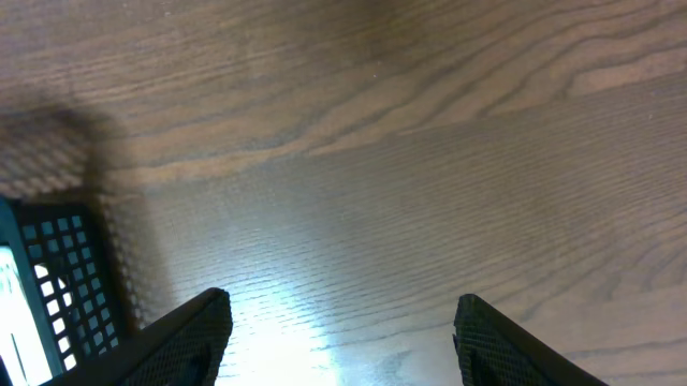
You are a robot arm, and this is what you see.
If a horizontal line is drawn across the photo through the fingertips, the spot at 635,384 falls below it.
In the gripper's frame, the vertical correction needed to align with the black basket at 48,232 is 0.046m down.
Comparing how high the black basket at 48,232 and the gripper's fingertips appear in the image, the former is higher.
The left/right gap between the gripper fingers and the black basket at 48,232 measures 0.191m left.
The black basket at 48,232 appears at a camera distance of 0.225m.
